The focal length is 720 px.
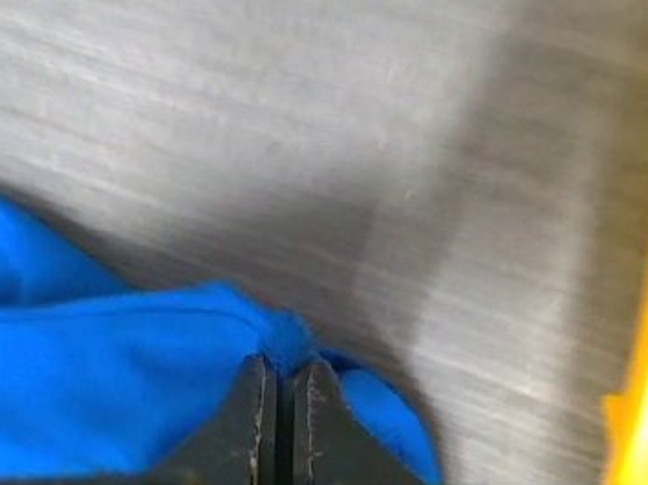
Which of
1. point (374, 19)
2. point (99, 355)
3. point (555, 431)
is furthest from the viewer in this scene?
point (99, 355)

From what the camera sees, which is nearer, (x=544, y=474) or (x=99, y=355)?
(x=544, y=474)

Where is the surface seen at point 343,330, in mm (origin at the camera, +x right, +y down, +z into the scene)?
(6, 26, 210)

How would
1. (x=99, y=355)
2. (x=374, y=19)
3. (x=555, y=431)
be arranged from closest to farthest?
(x=374, y=19) < (x=555, y=431) < (x=99, y=355)

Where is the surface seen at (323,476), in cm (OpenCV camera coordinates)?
(0.0, 2.8, 8.3)

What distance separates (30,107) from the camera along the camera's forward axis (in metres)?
0.215

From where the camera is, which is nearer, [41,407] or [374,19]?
[374,19]

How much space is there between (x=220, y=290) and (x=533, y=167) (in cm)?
9.4

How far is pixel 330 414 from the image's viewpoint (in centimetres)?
10.7

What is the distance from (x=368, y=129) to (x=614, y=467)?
100mm

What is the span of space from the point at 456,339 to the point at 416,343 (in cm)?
1.2

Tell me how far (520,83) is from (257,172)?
0.241 feet

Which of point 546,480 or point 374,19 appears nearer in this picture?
point 374,19

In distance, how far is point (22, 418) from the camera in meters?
0.244

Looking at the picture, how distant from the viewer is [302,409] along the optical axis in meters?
0.110

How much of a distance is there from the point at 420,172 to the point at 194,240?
7.0 centimetres

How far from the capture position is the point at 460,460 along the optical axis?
213mm

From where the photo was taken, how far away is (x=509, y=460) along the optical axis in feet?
0.686

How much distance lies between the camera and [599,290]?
7.35 inches

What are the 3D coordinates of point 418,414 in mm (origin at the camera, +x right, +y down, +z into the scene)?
(28, 52, 212)

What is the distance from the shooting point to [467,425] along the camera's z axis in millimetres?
209

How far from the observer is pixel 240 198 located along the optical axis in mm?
206

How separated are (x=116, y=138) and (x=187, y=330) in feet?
0.200
